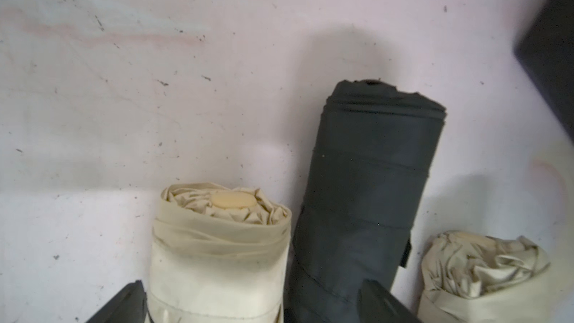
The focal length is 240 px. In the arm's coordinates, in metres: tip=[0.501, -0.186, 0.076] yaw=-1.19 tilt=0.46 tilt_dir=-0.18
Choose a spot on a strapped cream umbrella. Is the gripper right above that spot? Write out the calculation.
Strapped cream umbrella: at (218, 286)
Where the gripper would land: (249, 290)
Offset right in the image: about -0.013 m
Offset up in the image: about 0.003 m
Image right, in the arm's axes = (cos(yaw), sin(yaw)) = (cos(-1.19), sin(-1.19)) = (0.372, -0.928)
Image up, in the arm's axes = (-sin(yaw), cos(yaw)) = (0.928, 0.372)
Move = offset right * image right + offset up * image up = -0.013 * (0.372, -0.928) + 0.003 * (0.928, 0.372) = (-0.002, 0.013) m
Target = tip + move = (0.501, -0.186) + (-0.002, 0.013) = (0.499, -0.173) m
Length of the move = sqrt((-0.002)^2 + 0.013^2) = 0.013 m
Lined up (within 0.02 m)? 0.013 < 0.02, so yes
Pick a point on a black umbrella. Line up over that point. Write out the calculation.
Black umbrella: at (367, 192)
Where the gripper would land: (249, 290)
Offset right in the image: about 0.056 m
Offset up in the image: about 0.033 m
Image right, in the arm's axes = (cos(yaw), sin(yaw)) = (cos(-1.19), sin(-1.19)) = (0.372, -0.928)
Image up, in the arm's axes = (-sin(yaw), cos(yaw)) = (0.928, 0.372)
Move = offset right * image right + offset up * image up = 0.056 * (0.372, -0.928) + 0.033 * (0.928, 0.372) = (0.051, -0.040) m
Target = tip + move = (0.501, -0.186) + (0.051, -0.040) = (0.552, -0.226) m
Length of the move = sqrt(0.051^2 + (-0.040)^2) = 0.065 m
Lined up already (within 0.02 m)? 0.065 >= 0.02, so no
